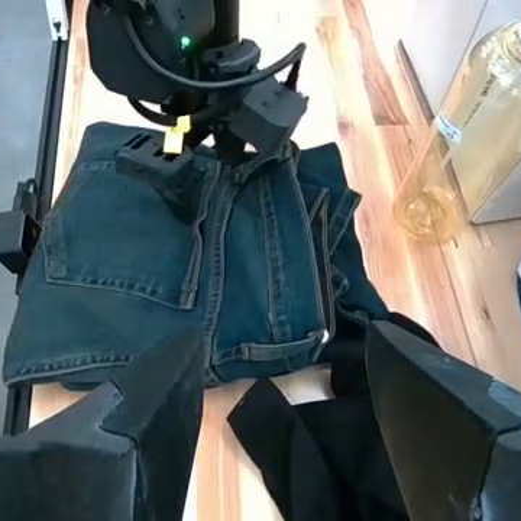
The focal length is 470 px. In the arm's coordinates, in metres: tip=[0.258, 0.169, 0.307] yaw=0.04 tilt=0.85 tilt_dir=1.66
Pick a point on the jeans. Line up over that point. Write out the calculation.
Jeans: at (139, 275)
Going straight down, the gripper lands at: (270, 457)
Error right in the picture ≈ -0.110 m
Error up in the picture ≈ 0.144 m
Picture right, in the arm's axes = (cos(yaw), sin(yaw)) = (cos(0.04), sin(0.04)) = (0.999, 0.040)
Picture up, in the arm's axes = (-sin(yaw), cos(yaw)) = (-0.040, 0.999)
Move = error right × picture right + error up × picture up = -0.110 × (0.999, 0.040) + 0.144 × (-0.040, 0.999) = (-0.116, 0.139) m
New position = tip + move = (0.258, 0.169) + (-0.116, 0.139) = (0.142, 0.308) m
Length of the move = √((-0.116)² + 0.139²) = 0.181 m
Lined up before the move (within 0.02 m)? 0.181 ≥ 0.02, so no
